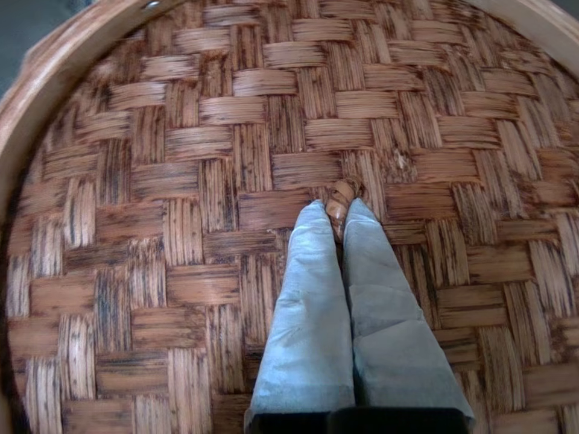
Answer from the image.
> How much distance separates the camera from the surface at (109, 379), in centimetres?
14.9 centimetres
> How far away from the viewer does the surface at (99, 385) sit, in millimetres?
149 millimetres
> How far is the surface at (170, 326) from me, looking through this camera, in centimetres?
15.4 centimetres
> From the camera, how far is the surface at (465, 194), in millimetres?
169 millimetres
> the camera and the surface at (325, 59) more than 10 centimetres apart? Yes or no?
Yes
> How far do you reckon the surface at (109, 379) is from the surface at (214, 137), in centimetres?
10.7 centimetres
